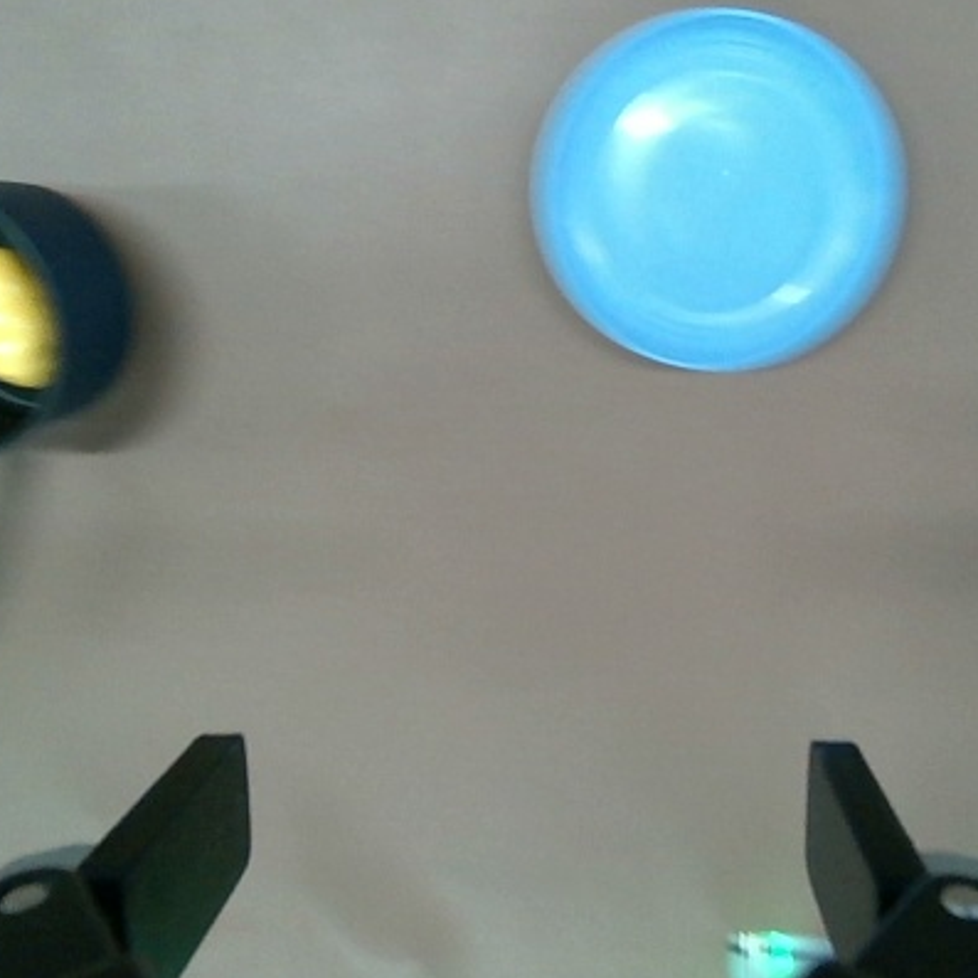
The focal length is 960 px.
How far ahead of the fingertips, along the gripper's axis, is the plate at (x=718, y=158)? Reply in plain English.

Ignoring sideways offset, the plate at (x=718, y=158) is ahead of the fingertips along the gripper's axis by 40.0 cm.

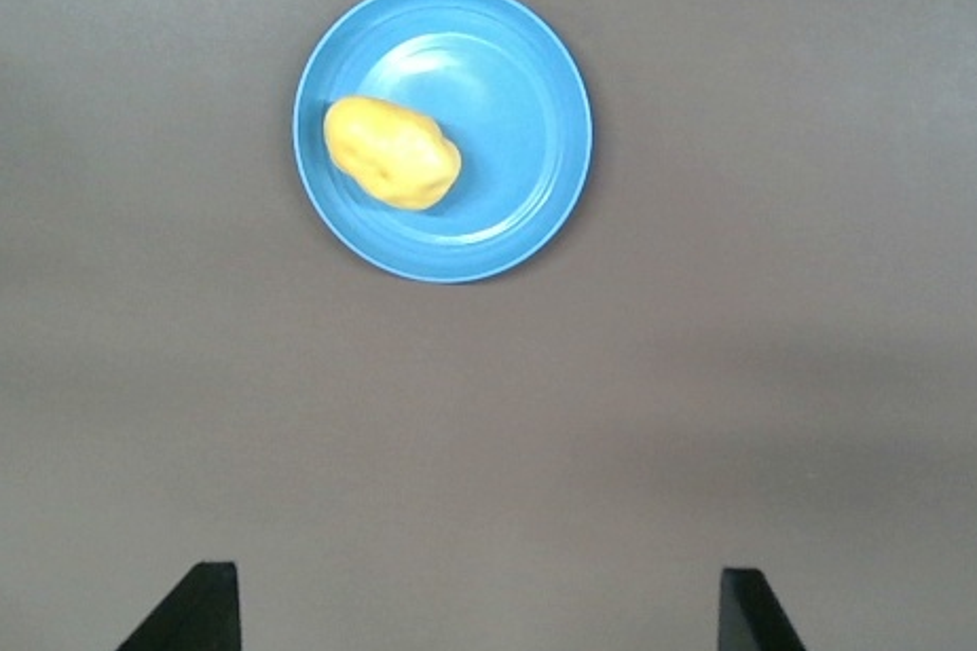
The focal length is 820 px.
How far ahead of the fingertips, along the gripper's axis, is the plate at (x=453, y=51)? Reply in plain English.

Ignoring sideways offset, the plate at (x=453, y=51) is ahead of the fingertips along the gripper's axis by 40.7 cm.

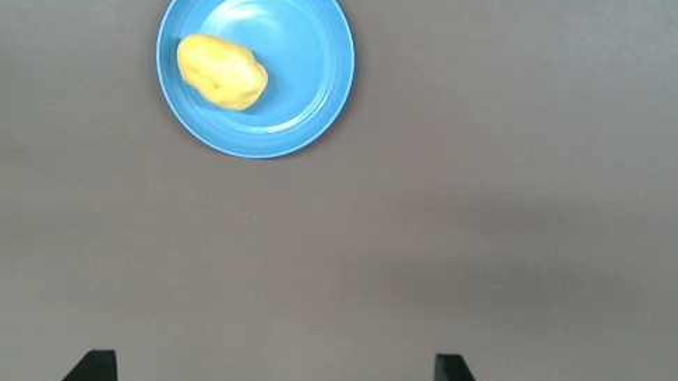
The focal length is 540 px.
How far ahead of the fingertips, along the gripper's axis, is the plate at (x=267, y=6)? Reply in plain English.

Ignoring sideways offset, the plate at (x=267, y=6) is ahead of the fingertips along the gripper's axis by 40.5 cm.

